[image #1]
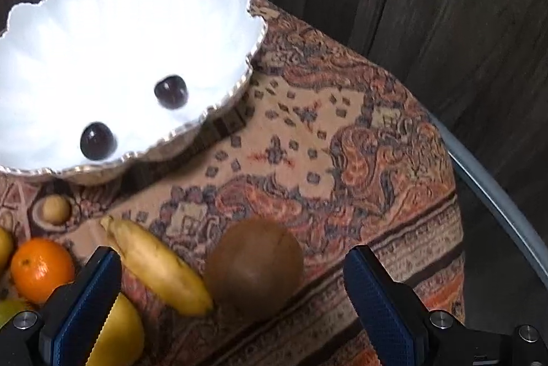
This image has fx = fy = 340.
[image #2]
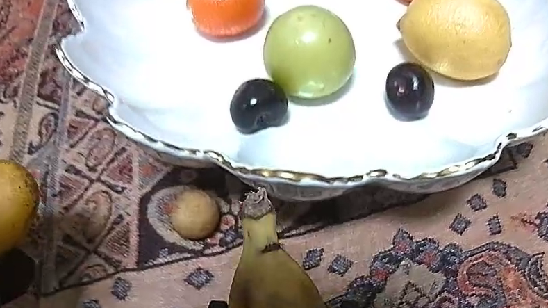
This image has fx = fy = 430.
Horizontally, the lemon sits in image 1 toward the left.
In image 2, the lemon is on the right.
